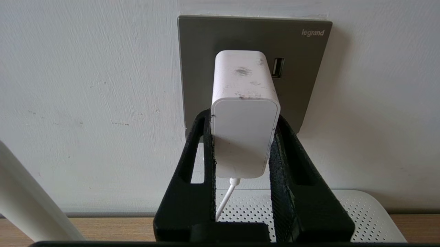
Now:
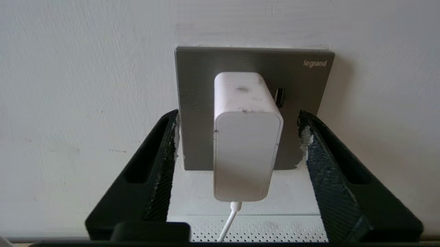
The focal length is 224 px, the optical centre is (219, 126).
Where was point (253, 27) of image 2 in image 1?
out of view
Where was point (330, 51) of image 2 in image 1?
[328, 20]
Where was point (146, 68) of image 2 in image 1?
[149, 37]
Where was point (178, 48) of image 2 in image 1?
[180, 16]
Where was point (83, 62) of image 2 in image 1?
[87, 32]
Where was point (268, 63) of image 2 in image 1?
[268, 32]
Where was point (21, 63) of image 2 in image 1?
[25, 32]
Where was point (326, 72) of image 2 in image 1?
[323, 44]
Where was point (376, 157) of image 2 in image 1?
[370, 130]
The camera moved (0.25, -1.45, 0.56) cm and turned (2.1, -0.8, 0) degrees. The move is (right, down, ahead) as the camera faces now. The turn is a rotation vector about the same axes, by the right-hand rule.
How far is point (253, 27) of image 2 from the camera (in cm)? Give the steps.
Match in image 1: out of view, so can't triangulate
Estimated depth ~ 12.3 cm
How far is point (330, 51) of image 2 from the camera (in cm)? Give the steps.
Match in image 1: (328, 20)
Lens distortion: small
Without the rotation = (328, 20) rotated by (-2.1, 0.8, 0) degrees = (330, 29)
Shift in y = 29 - 51 = -22 px
Pixels from centre = 29 - 126 = -97 px
Depth = (focal length * move down - pixels from centre * move ahead) / shift = (224 * (-1.45) - (-97) * 0.56) / (-22) = (-324.8 - (-54.32)) / (-22) = -270.48 / (-22) = 12.3 cm
